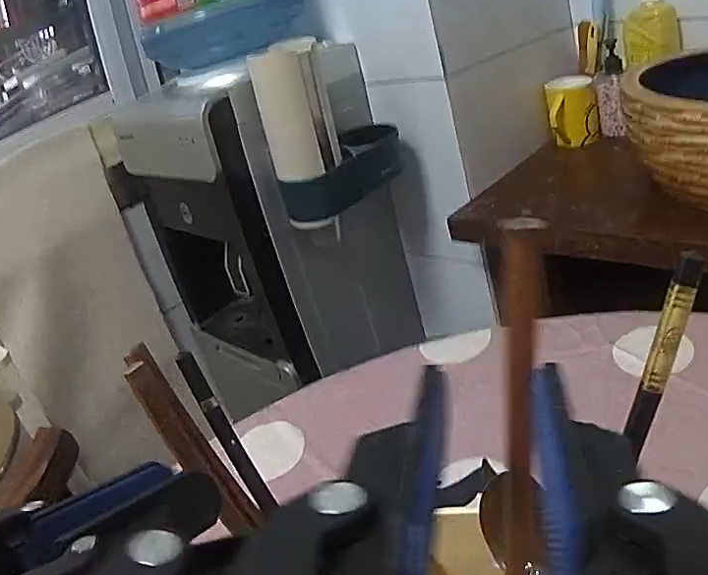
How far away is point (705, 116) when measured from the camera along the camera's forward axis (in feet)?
1.740

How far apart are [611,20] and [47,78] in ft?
3.327

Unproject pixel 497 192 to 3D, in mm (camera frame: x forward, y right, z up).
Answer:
(856, 207, 139)

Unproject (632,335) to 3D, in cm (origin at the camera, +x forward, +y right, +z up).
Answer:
(48.6, 24.0, -4.6)

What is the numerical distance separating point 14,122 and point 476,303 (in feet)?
2.826

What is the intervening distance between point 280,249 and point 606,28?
66.5cm

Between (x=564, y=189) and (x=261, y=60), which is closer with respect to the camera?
(x=261, y=60)

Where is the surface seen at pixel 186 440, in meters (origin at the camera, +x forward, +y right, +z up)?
(0.219, -0.065, -0.058)

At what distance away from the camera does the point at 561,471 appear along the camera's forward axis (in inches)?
3.36

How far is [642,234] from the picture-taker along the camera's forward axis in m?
0.630

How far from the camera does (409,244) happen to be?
1015mm

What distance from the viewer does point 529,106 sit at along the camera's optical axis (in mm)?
933

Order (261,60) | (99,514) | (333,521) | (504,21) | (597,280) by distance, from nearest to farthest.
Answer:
(333,521)
(99,514)
(261,60)
(597,280)
(504,21)

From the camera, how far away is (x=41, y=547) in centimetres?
14.4

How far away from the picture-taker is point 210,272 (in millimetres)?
1056

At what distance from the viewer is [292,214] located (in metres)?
0.802

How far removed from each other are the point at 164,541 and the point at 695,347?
18.84 inches

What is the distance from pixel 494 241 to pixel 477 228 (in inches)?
1.21

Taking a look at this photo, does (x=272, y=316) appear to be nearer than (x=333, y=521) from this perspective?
No

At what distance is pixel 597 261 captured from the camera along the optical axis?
30.20 inches

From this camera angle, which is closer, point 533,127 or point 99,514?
point 99,514

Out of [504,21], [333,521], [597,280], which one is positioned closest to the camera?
[333,521]

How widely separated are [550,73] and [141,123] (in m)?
0.683
